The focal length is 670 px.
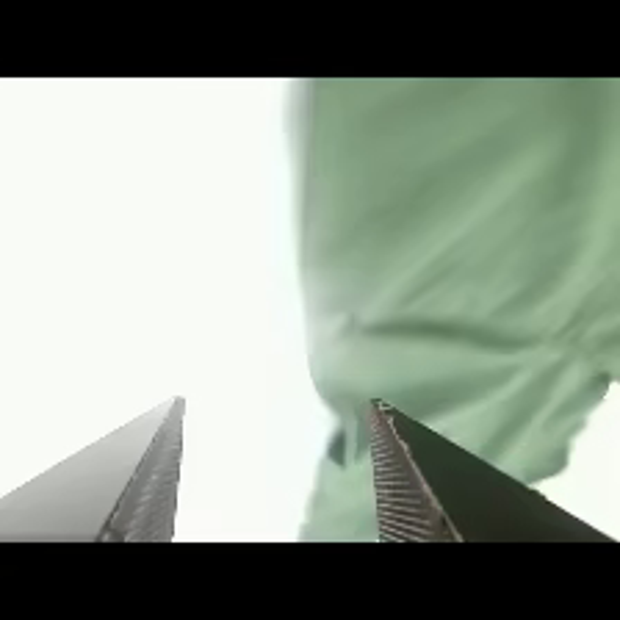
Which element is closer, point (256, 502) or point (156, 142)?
point (156, 142)

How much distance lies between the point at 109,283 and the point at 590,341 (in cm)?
25.5

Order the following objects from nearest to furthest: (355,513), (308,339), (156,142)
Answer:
(156,142) < (308,339) < (355,513)

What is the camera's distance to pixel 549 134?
0.25m

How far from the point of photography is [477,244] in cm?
27.0

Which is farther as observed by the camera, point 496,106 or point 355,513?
point 355,513

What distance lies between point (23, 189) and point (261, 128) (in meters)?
0.07

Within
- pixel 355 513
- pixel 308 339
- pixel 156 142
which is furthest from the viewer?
pixel 355 513

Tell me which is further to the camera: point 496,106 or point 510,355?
point 510,355

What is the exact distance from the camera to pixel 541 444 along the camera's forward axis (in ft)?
1.32

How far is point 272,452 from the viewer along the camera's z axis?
0.993 feet

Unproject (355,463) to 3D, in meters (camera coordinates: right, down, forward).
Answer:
(0.034, 0.072, 0.335)

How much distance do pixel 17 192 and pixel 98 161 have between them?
0.02m

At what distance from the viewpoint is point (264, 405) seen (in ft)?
0.92

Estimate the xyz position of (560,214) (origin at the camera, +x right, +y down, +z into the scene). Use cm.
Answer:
(11.4, -4.5, 27.8)

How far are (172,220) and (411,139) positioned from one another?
0.09 m

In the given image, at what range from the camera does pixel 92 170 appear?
0.621 ft

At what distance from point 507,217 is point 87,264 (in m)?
0.16

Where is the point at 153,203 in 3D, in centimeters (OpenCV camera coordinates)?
(-4.1, -3.6, 20.3)

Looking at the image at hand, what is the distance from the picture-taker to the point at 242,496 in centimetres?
31.5

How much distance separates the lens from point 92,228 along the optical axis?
0.20 meters

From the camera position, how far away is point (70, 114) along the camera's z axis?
178 mm

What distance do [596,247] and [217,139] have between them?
7.56 inches
